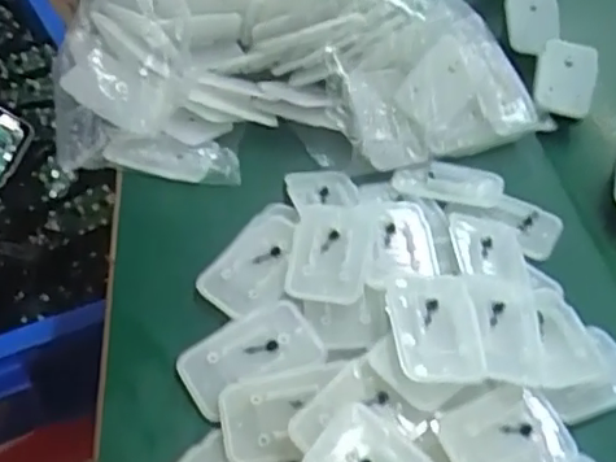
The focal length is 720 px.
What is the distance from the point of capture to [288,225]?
1.359ft

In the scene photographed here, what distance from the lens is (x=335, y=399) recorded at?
1.106 ft

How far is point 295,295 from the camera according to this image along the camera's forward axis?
38.7 cm

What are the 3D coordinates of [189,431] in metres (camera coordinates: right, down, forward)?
(-0.056, 0.095, 0.346)

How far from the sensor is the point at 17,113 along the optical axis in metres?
0.640

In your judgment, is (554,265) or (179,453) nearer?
(179,453)

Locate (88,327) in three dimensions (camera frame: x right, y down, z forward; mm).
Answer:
(-155, 68, 513)

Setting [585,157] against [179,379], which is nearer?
[179,379]

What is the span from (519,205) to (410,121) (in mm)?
87

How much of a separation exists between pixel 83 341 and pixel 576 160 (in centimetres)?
36.5

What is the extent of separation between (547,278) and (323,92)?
0.188 m

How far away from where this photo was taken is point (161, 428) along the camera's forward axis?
0.343 metres

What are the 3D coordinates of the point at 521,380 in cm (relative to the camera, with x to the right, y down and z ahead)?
(10.4, 7.3, 35.4)

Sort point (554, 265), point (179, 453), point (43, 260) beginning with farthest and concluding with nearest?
point (43, 260)
point (554, 265)
point (179, 453)

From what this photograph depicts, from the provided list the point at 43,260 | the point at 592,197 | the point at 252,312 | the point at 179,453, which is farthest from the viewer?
the point at 43,260

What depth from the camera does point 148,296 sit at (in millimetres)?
400

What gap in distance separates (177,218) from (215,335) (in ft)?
0.312

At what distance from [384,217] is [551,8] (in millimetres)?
277

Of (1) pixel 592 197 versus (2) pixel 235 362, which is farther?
(1) pixel 592 197

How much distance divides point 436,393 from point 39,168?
1.358 ft

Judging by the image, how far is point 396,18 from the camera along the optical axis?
1.547ft

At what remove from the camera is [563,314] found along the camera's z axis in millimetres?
392

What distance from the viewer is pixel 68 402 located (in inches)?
21.51
